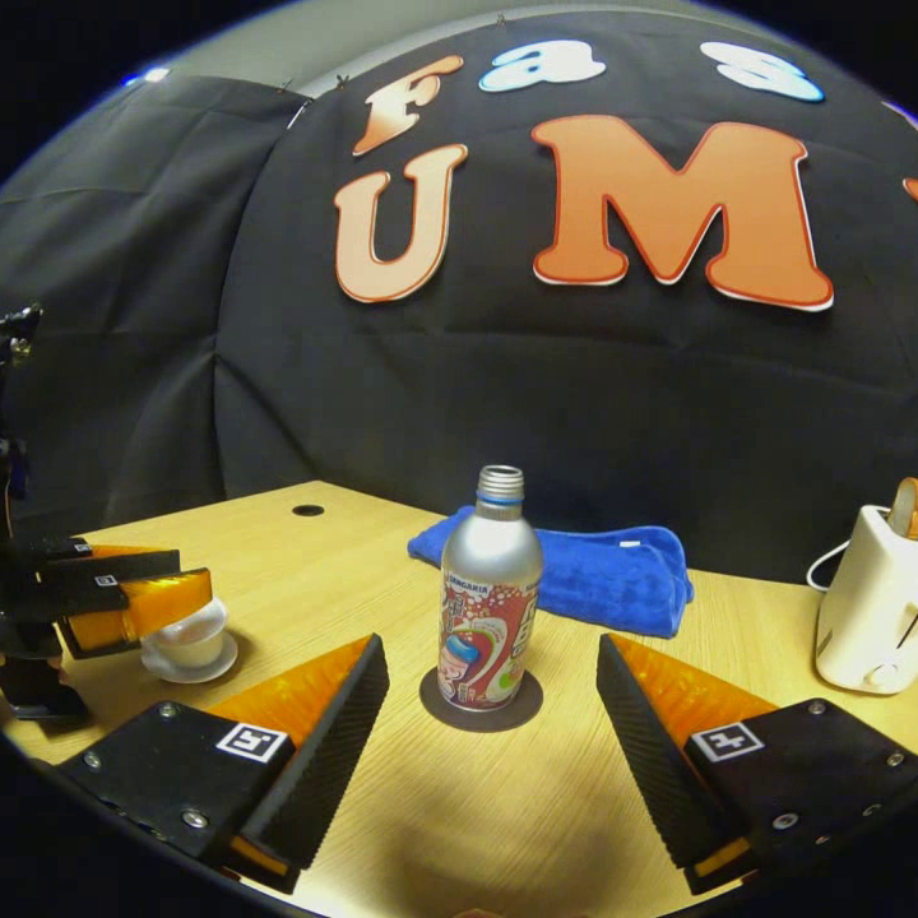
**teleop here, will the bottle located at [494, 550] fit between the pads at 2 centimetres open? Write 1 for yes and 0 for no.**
0

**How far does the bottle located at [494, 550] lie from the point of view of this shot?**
That's 20.9 centimetres.

